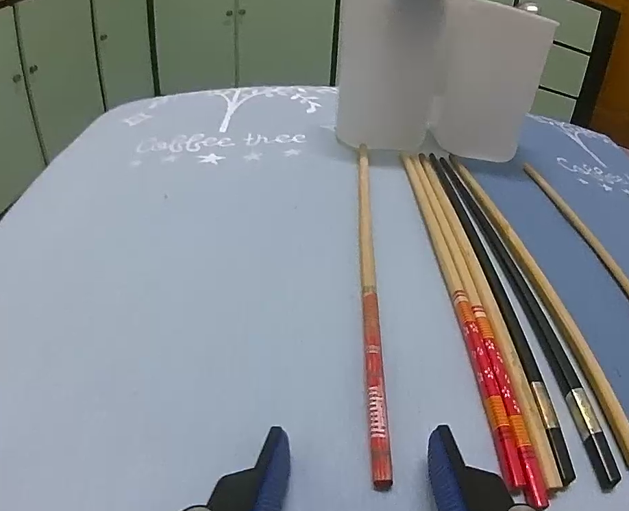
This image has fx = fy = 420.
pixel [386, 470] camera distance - 11.0 cm.
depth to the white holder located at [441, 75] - 26.4 cm.
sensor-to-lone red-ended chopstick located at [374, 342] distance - 14.9 cm.
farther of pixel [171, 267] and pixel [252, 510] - Pixel [171, 267].
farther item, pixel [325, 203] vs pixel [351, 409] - Pixel [325, 203].
